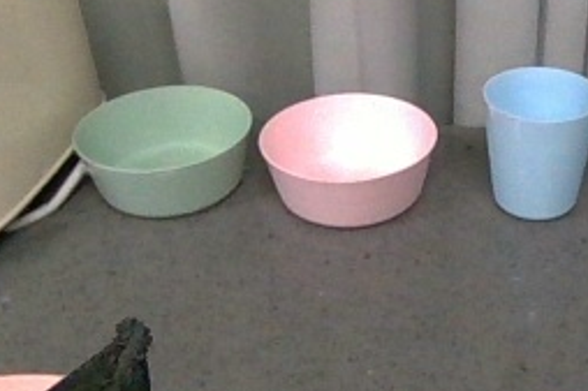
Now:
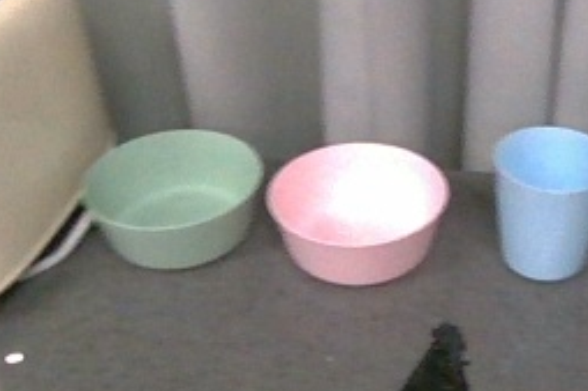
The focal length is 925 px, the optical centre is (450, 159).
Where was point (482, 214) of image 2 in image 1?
[474, 163]
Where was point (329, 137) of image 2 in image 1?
[320, 91]
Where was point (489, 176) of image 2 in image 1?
[481, 128]
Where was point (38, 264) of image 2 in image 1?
[29, 214]
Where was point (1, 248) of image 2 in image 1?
out of view
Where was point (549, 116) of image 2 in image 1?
[537, 64]
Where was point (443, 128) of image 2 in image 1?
[433, 85]
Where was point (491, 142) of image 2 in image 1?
[481, 87]
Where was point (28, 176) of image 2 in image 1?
[19, 124]
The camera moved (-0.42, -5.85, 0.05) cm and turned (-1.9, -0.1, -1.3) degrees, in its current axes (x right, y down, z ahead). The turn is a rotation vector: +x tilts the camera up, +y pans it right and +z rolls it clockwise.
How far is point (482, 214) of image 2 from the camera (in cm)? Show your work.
Same point in image 1: (474, 163)
Lens distortion: small
Corrected for the turn = (474, 163) rotated by (1.9, 0.1, 1.3) degrees = (476, 133)
Parallax in y = 133 - 214 = -81 px
Pixels from centre = 133 - 159 = -26 px
Depth = (focal length * move down - pixels from centre * move ahead) / parallax = (925 * (-5.85) - (-26) * 0.05) / (-81) = (-5411.25 - (-1.3)) / (-81) = -5409.95 / (-81) = 66.8 cm
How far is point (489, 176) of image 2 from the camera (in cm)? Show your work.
Same point in image 1: (481, 128)
Lens distortion: small
Corrected for the turn = (481, 128) rotated by (1.9, 0.1, 1.3) degrees = (484, 98)
Parallax in y = 98 - 176 = -78 px
Pixels from centre = 98 - 159 = -61 px
Depth = (focal length * move down - pixels from centre * move ahead) / parallax = (925 * (-5.85) - (-61) * 0.05) / (-78) = (-5411.25 - (-3.05)) / (-78) = -5408.2 / (-78) = 69.3 cm
